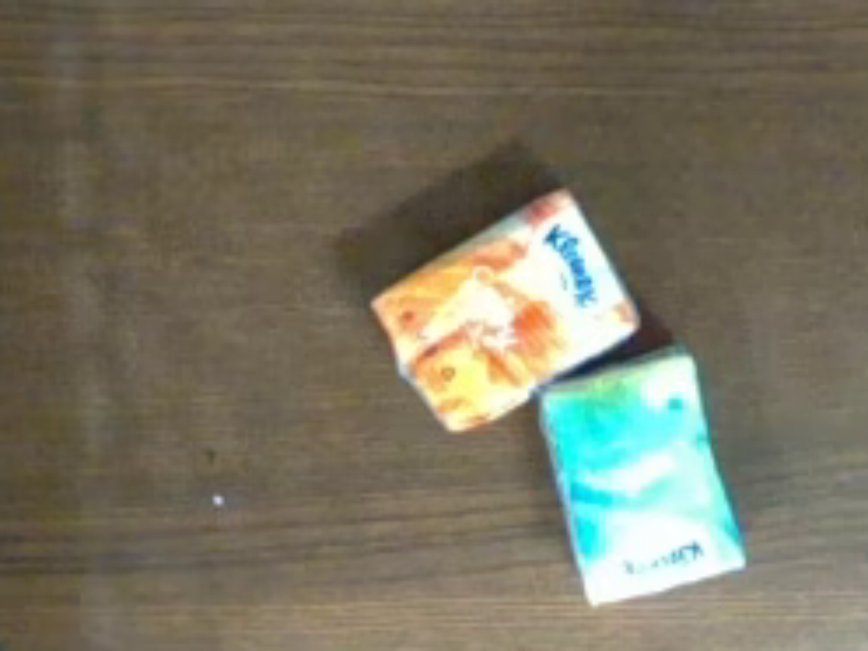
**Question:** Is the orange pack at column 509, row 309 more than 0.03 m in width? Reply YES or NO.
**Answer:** YES

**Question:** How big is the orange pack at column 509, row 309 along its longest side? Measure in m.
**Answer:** 0.076 m

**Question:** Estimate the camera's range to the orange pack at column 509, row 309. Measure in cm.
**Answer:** 37.4 cm

